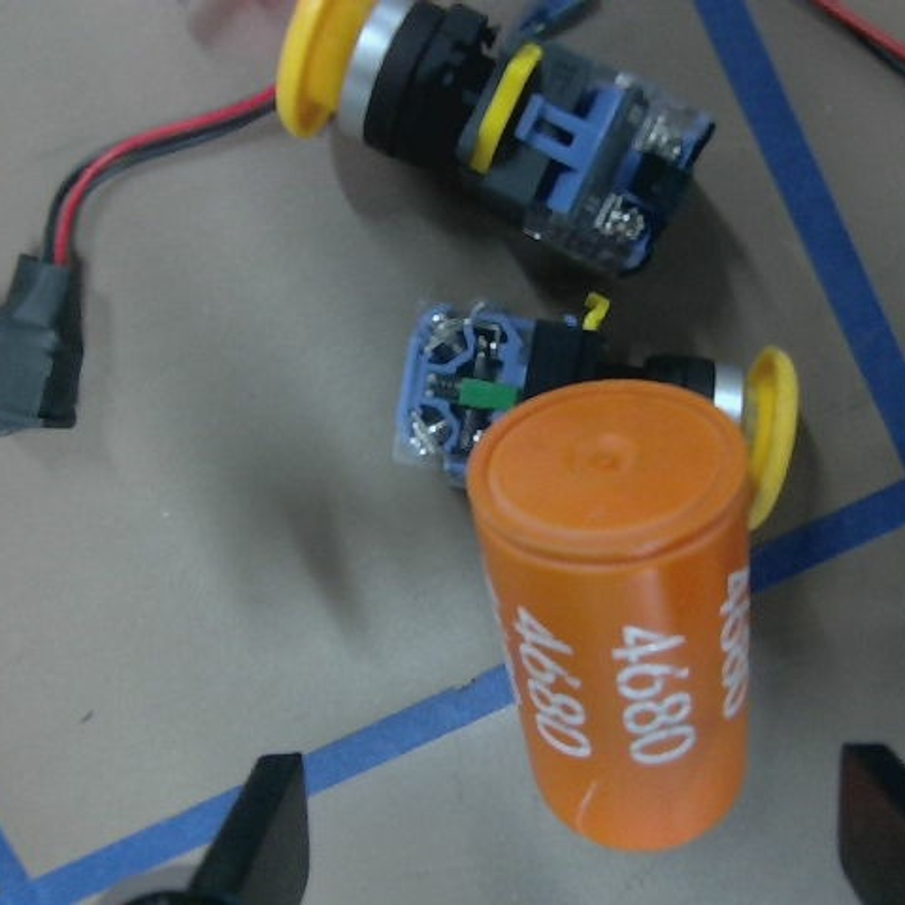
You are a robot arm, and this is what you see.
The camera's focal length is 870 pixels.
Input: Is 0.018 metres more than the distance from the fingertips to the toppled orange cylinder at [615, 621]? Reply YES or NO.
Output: NO.
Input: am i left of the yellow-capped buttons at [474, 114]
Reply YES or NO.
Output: NO.
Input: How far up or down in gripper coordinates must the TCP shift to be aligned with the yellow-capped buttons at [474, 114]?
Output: Up 0.118 metres.
